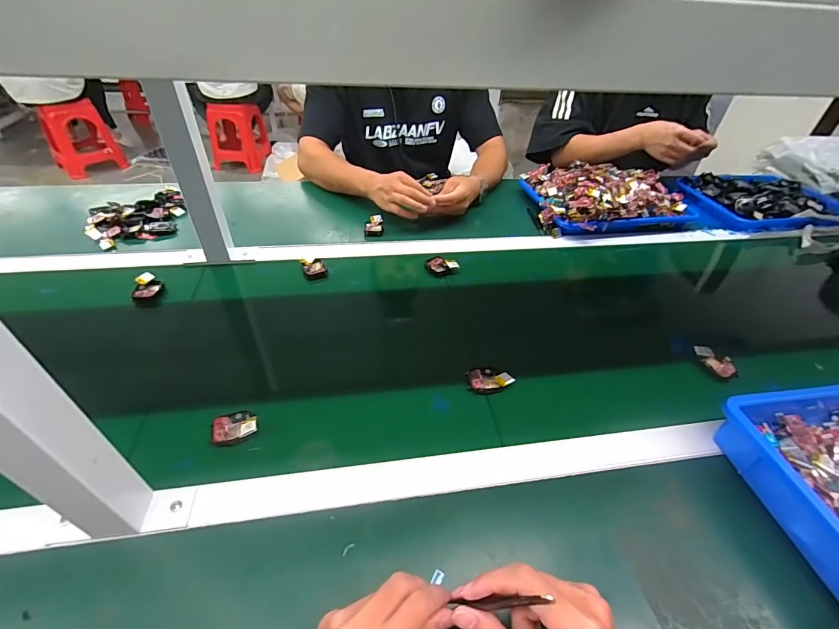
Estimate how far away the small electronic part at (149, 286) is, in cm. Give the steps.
Opposite edges: (132, 291), (163, 291)
True span ≈ 4.9 cm
Span in the image = 163 - 132 = 31 px
Focal length ≈ 390 px
Depth = focal length * true span / span in the image = 390 * 4.9 / 31 = 61.6 cm
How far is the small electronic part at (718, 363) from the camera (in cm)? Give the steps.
Opposite edges: (695, 345), (730, 379)
True span ≈ 6.9 cm
Span in the image = sqrt((730 - 695)^2 + (379 - 345)^2) = 49 px
Depth = focal length * true span / span in the image = 390 * 6.9 / 49 = 54.9 cm
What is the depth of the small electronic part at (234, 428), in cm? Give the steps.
Opposite edges: (211, 434), (258, 422)
True span ≈ 5.5 cm
Span in the image = sqrt((258 - 211)^2 + (434 - 422)^2) = 49 px
Depth = focal length * true span / span in the image = 390 * 5.5 / 49 = 43.8 cm
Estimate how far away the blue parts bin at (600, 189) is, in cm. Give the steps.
Opposite edges: (533, 201), (683, 196)
True span ≈ 33.8 cm
Span in the image = sqrt((683 - 533)^2 + (201 - 196)^2) = 150 px
Depth = focal length * true span / span in the image = 390 * 33.8 / 150 = 87.9 cm
